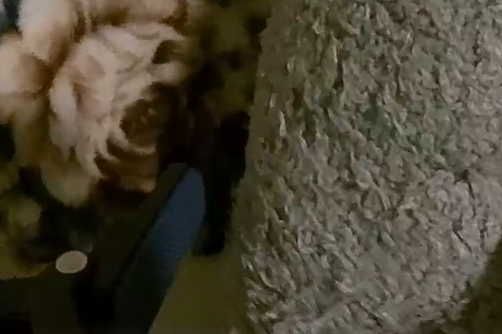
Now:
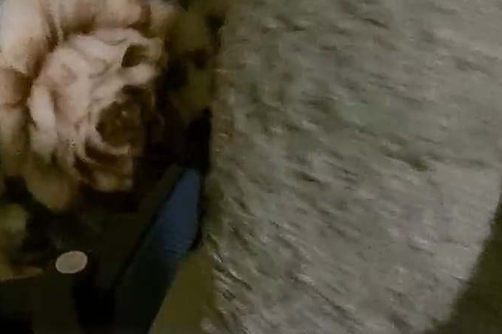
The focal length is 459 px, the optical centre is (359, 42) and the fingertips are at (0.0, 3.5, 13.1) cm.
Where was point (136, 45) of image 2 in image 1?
[169, 42]
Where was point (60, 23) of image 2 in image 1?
[88, 12]
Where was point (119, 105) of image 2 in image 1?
[146, 102]
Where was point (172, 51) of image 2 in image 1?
[207, 50]
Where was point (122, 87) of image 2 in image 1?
[151, 84]
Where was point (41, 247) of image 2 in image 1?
[53, 243]
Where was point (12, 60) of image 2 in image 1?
[34, 47]
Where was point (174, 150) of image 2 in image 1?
[199, 152]
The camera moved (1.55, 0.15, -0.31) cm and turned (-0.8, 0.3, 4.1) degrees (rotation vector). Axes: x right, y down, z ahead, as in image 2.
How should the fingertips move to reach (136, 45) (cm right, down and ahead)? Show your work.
Same point in image 1: (169, 42)
Lens distortion: too large to triangulate
Depth by eye: about 16.3 cm
Right of the camera: about -8.6 cm
Down from the camera: about 0.1 cm
From the fingertips = (right, down, depth) - fingertips = (-8.6, 0.1, 16.3) - (0.0, 3.5, 13.1) = (-8.6, -3.4, 3.2) cm
Between the fingers? no
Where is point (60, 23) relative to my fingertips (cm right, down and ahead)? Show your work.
Same point in image 1: (88, 12)
Lens distortion: too large to triangulate
Depth by eye: about 15.0 cm
Right of the camera: about -11.6 cm
Down from the camera: about -0.7 cm
From the fingertips = (right, down, depth) - fingertips = (-11.6, -0.7, 15.0) - (0.0, 3.5, 13.1) = (-11.6, -4.2, 1.9) cm
Between the fingers? no
